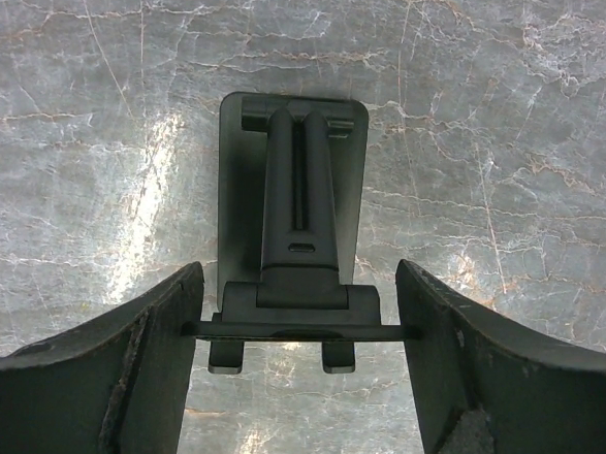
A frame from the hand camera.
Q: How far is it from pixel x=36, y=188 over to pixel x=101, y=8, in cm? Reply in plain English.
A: Measured point to point, pixel x=36, y=188 and pixel x=101, y=8 are 8.7cm apart.
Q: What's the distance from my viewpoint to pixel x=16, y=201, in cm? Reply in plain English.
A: From where the picture was taken, pixel x=16, y=201 is about 19.1cm away.
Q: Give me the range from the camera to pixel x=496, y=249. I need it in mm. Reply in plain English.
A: Pixel x=496, y=249 sits 231mm from the camera.
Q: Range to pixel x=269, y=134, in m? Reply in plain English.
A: In camera coordinates, pixel x=269, y=134 has a depth of 0.159m.
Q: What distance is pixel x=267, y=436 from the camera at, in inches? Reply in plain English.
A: Pixel x=267, y=436 is at a depth of 9.6in.
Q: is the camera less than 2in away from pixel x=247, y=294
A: no
